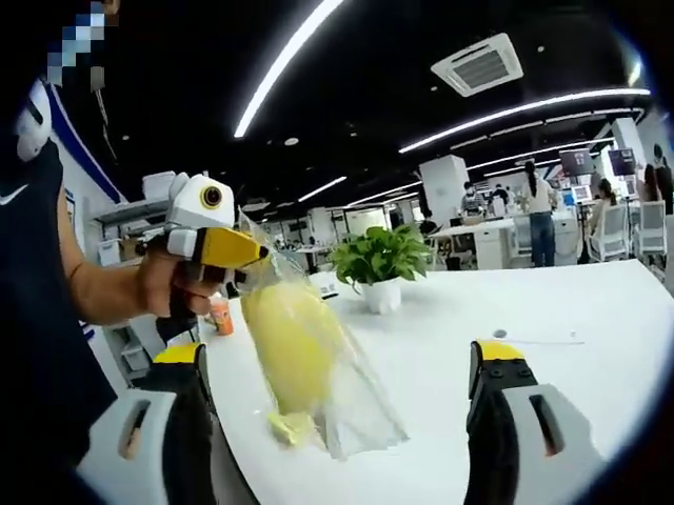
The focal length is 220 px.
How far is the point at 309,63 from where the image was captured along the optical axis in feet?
5.46

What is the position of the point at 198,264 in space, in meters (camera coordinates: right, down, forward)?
(-0.108, 0.013, 0.147)

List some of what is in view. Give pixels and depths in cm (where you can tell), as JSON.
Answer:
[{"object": "small orange bottle", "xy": [219, 316], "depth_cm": 81.1}, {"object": "white table", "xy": [590, 389]}, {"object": "clear plastic bag", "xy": [353, 416]}, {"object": "potted plant", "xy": [380, 268]}, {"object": "yellow silicone block", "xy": [290, 342], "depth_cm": 9.1}]

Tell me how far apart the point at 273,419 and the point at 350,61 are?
267.0 cm

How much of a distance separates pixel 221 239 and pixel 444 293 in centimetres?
87.6

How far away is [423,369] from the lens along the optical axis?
1.342ft

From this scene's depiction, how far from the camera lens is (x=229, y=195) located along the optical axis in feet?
0.73

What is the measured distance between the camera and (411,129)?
3.46m

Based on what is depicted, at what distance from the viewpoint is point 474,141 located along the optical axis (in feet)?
13.62

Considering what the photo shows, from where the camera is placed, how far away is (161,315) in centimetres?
18.9

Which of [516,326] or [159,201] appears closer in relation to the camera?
[516,326]

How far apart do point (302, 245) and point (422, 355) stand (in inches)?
238.22

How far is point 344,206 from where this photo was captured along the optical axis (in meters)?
6.32

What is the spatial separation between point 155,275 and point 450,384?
0.50m

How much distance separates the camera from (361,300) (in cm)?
99.6

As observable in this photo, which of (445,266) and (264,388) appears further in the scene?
(445,266)

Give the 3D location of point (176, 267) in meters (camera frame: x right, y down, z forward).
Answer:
(-0.170, 0.020, 0.186)

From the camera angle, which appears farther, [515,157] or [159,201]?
[515,157]
